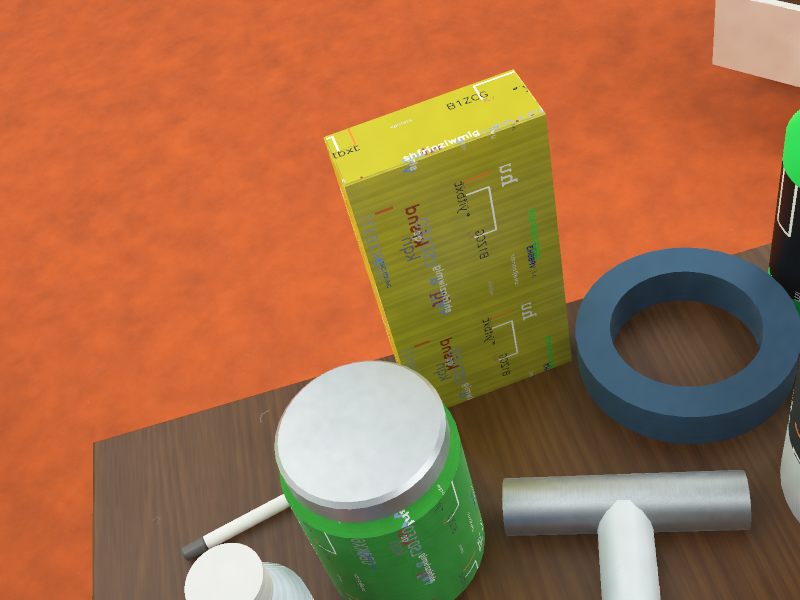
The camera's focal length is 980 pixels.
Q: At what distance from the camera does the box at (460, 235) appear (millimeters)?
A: 440 millimetres
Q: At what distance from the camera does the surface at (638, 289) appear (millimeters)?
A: 532 millimetres
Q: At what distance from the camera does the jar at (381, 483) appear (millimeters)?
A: 382 millimetres
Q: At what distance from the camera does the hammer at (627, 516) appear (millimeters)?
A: 440 millimetres
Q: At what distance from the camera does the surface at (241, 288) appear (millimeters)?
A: 1578 millimetres
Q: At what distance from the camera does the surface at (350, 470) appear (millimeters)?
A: 388 millimetres
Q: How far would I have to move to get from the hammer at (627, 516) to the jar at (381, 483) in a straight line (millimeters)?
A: 126 millimetres
